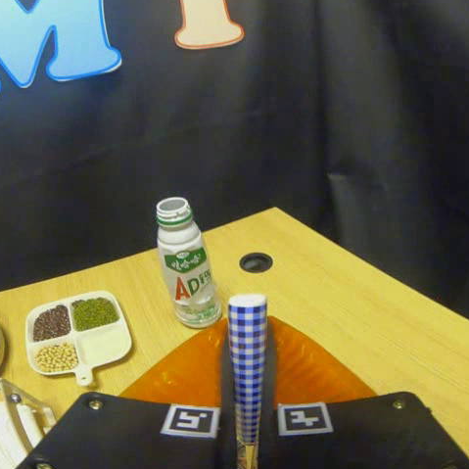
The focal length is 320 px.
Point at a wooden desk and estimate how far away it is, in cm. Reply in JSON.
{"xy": [422, 340], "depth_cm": 31.4}
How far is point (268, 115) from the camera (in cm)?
75.8
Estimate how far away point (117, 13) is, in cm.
50.5
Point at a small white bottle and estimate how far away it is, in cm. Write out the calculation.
Pixel: (186, 261)
Edge pixels: (161, 269), (208, 256)
Size in the image = √((208 − 161)² + (269 − 256)²) = 49 px
Real size ≈ 5.2 cm
Depth = focal length × real size / size in the image = 320 × 5.2 / 49 = 34.0 cm
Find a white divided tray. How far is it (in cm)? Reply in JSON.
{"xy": [109, 342], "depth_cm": 33.2}
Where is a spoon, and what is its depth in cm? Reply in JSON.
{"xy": [247, 363], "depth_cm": 9.9}
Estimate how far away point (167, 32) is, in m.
0.58
